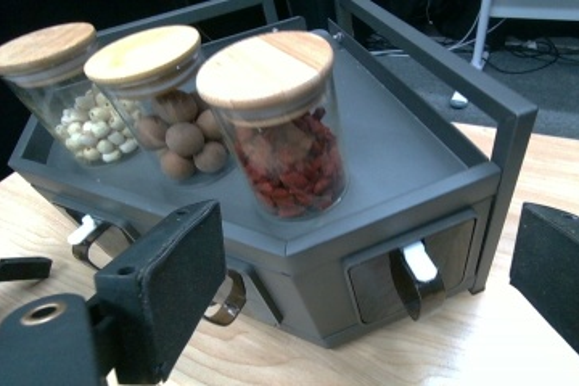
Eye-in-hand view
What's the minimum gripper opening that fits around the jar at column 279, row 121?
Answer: around 5.4 cm
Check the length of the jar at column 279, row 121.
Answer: around 9.9 cm
